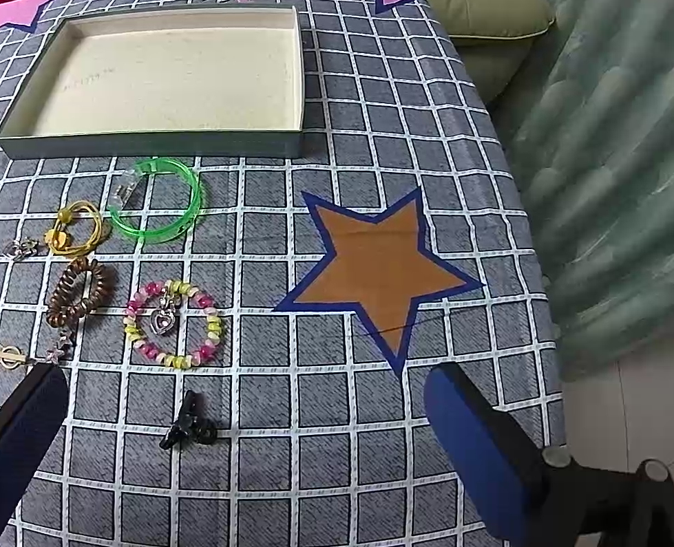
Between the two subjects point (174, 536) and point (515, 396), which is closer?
point (174, 536)

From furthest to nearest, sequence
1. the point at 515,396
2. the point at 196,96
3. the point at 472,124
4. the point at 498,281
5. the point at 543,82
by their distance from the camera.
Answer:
1. the point at 543,82
2. the point at 472,124
3. the point at 196,96
4. the point at 498,281
5. the point at 515,396

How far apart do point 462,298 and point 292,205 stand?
0.15 meters

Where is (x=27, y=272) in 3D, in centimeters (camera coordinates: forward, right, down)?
(27.3, -24.4, 0.3)

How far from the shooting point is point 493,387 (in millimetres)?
302

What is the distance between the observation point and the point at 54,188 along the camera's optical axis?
30.5 centimetres

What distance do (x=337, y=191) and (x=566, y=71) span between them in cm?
73.6

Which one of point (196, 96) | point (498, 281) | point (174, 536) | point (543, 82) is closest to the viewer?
point (174, 536)

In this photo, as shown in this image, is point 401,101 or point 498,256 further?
point 401,101

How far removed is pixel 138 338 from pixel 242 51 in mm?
321

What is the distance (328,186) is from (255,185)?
6.1 cm

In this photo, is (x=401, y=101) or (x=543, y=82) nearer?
(x=401, y=101)

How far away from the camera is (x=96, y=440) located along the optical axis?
237mm

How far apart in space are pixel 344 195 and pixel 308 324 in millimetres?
114

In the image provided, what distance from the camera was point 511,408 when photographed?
296mm

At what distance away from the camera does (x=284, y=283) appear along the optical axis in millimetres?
308

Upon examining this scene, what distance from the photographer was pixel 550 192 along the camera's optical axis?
34.75 inches

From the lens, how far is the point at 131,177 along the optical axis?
322 millimetres

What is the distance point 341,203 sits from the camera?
13.53 inches

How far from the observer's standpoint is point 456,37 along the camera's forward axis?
0.75 m

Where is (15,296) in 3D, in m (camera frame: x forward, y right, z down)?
(0.263, -0.249, 0.023)

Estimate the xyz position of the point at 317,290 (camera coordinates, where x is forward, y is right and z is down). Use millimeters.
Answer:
(310, -14, 13)

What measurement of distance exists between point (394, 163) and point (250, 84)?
0.16 meters
